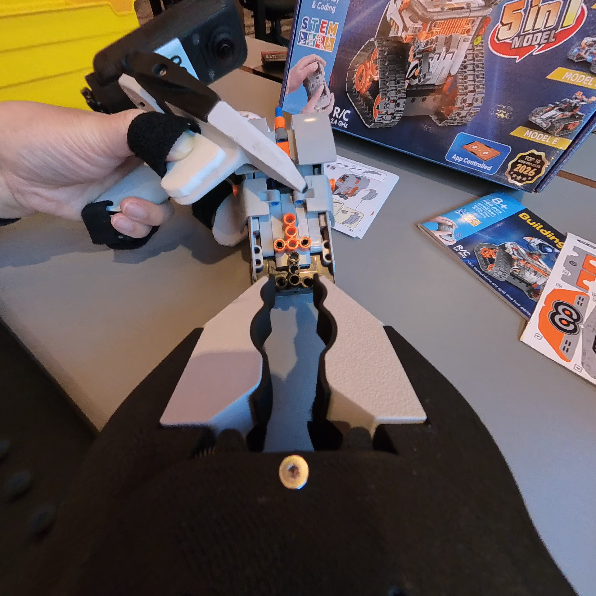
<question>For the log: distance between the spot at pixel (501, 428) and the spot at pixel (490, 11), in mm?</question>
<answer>339 mm</answer>
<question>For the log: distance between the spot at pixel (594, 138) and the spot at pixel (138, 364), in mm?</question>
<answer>659 mm</answer>
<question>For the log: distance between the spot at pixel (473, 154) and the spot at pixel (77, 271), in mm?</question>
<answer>393 mm</answer>
